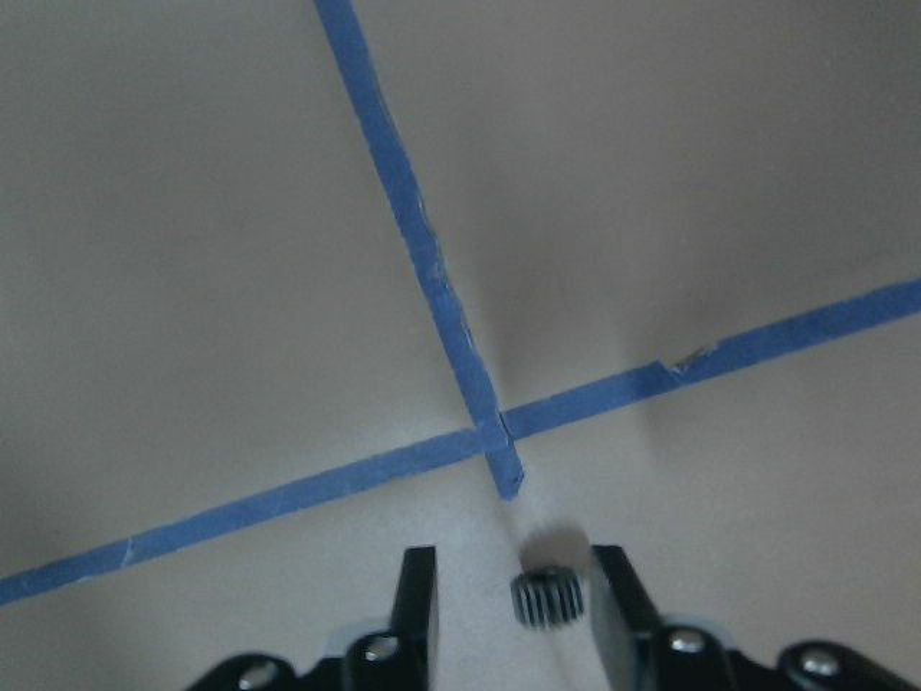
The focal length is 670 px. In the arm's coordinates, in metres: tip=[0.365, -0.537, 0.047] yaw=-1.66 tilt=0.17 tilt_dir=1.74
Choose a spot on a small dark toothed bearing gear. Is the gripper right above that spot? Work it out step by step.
Small dark toothed bearing gear: pixel (544, 593)
Going straight down, the gripper lands at: (529, 510)
Error right in the image ≈ 0.005 m
Error up in the image ≈ -0.026 m
Image right, in the arm's axes = (cos(yaw), sin(yaw)) = (cos(-1.66), sin(-1.66)) = (-0.089, -0.996)
Image up, in the arm's axes = (-sin(yaw), cos(yaw)) = (0.996, -0.089)
Move = error right · image right + error up · image up = 0.005 · (-0.089, -0.996) + (-0.026) · (0.996, -0.089) = (-0.026, -0.003) m
Target = tip + move = (0.365, -0.537) + (-0.026, -0.003) = (0.339, -0.540) m
Distance to move = √((-0.026)² + (-0.003)²) = 0.026 m
Lined up (within 0.02 m)? 0.026 ≥ 0.02, so no
